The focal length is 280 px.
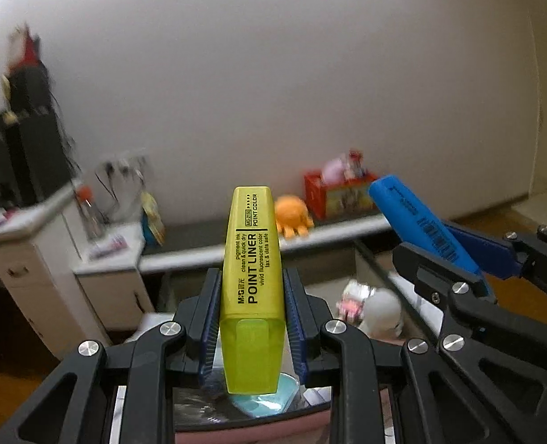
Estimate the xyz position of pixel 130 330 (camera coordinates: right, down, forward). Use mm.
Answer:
(-646, 518, 1082)

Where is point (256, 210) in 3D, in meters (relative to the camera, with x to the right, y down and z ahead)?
(-0.009, -0.006, 0.137)

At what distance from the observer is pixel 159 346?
6.6 centimetres

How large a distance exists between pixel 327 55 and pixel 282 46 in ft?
0.757

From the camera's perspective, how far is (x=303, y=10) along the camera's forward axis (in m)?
1.020

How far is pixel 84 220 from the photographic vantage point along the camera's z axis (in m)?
1.051

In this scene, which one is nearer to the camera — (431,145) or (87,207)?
(87,207)

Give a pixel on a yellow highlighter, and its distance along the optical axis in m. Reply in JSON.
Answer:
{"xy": [252, 268], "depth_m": 0.113}

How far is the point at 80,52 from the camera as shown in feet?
2.785

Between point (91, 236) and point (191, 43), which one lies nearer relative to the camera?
point (191, 43)

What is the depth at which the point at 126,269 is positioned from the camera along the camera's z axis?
0.937 metres

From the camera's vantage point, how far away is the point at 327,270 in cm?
40.0

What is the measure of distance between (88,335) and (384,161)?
1.725m

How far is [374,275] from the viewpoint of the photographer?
1.104ft

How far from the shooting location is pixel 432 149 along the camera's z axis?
4.926 ft

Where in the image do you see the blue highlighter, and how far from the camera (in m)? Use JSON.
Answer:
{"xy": [426, 232], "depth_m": 0.110}

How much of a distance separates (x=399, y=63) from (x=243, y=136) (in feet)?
3.234

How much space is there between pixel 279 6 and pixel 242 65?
13.99 inches

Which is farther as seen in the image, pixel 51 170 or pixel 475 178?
pixel 475 178
